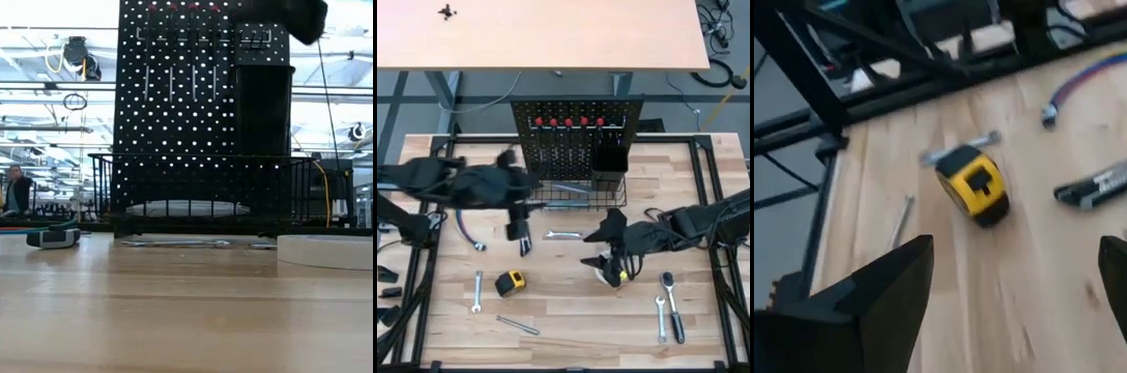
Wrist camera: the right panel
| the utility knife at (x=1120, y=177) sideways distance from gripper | Right by 13.6 cm |
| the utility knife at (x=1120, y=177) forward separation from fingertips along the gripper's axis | 24.9 cm |
